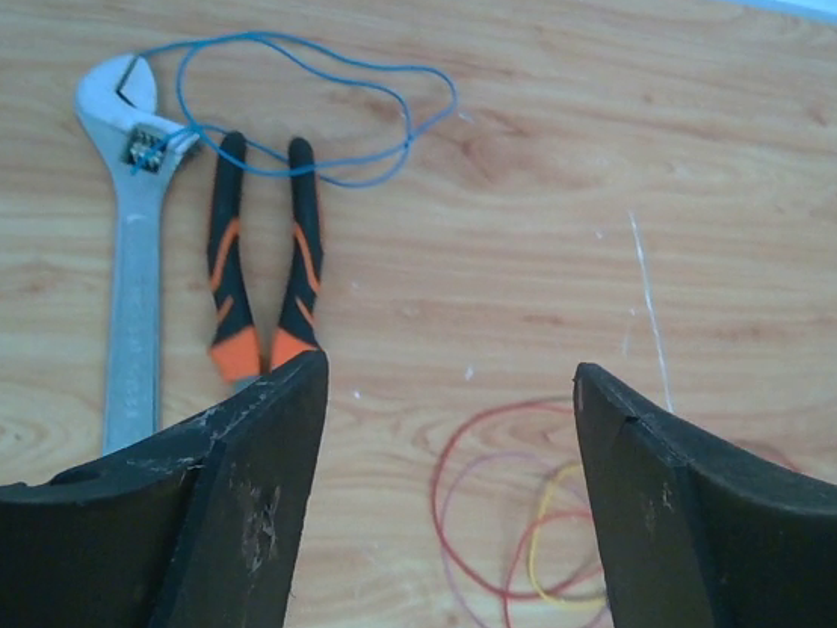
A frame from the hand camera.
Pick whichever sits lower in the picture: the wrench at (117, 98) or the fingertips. The fingertips
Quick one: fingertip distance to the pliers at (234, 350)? 0.176 m
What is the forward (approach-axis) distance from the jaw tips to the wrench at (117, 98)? 0.192 m
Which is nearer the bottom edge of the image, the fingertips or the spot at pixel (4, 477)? The spot at pixel (4, 477)
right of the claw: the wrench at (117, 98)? Nope
